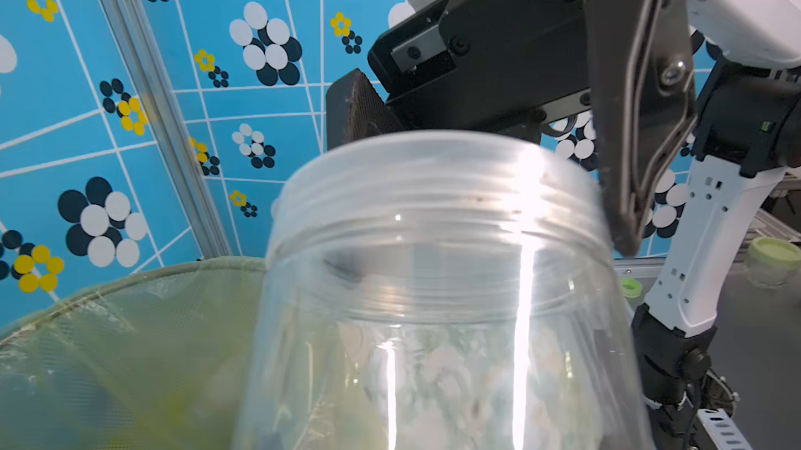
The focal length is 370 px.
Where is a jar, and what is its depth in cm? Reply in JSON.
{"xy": [774, 258], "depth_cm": 66.0}
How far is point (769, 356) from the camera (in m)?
0.56
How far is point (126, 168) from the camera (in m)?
0.57
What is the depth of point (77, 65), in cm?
49.6
